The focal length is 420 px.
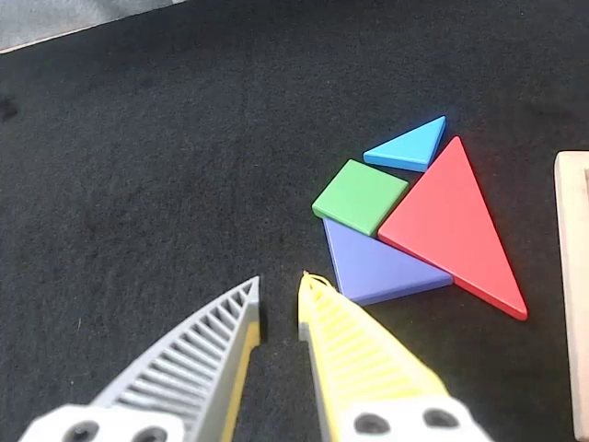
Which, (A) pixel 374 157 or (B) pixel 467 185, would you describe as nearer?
(B) pixel 467 185

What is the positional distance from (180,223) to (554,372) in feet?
0.628

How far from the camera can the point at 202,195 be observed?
0.251 meters

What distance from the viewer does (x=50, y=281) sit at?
0.808 ft

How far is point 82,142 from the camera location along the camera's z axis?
30.8 cm

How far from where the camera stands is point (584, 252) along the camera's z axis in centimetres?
17.3

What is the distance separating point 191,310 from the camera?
211 millimetres

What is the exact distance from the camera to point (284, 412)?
0.569 ft

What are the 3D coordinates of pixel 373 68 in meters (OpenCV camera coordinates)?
(0.057, -0.095, 0.270)

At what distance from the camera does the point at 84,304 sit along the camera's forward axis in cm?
23.1

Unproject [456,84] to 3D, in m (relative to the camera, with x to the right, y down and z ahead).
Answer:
(0.100, -0.076, 0.244)

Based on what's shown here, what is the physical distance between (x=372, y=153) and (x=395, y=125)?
29 millimetres

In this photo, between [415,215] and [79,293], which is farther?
[79,293]

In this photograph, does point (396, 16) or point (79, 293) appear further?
point (396, 16)

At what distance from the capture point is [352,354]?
9.8 cm

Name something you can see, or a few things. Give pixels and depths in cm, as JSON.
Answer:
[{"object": "blue triangle", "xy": [407, 148], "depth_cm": 21.9}, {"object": "green square", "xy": [361, 193], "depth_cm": 20.7}, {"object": "red triangle", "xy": [453, 226], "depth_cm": 18.8}]

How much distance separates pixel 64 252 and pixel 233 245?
11.0 cm
